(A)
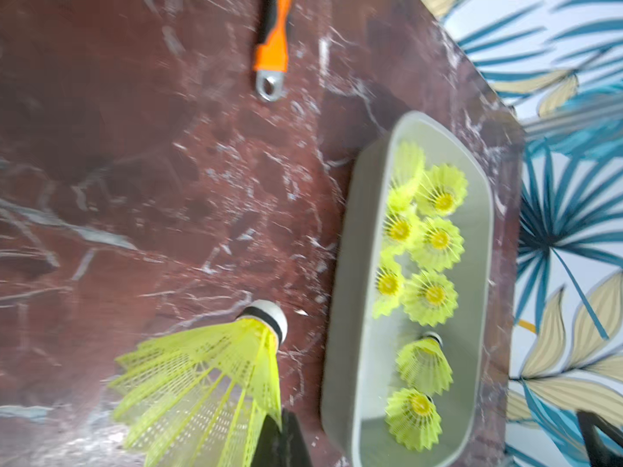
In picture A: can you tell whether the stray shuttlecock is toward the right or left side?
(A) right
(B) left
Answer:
(A) right
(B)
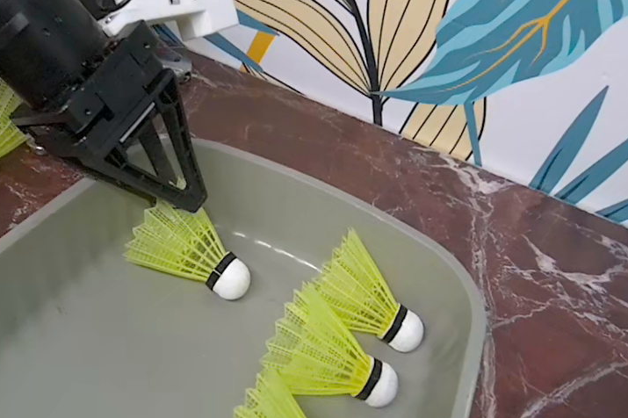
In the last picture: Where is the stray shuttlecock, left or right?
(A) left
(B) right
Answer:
(A) left
